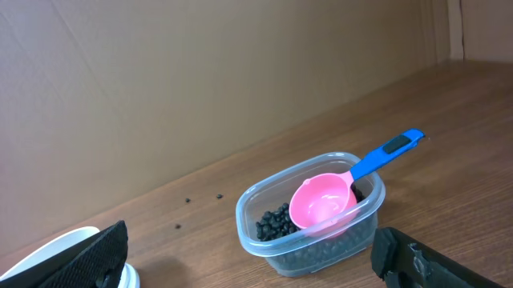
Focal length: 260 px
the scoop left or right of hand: Right
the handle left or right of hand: Right
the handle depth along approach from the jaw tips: 15.8 centimeters
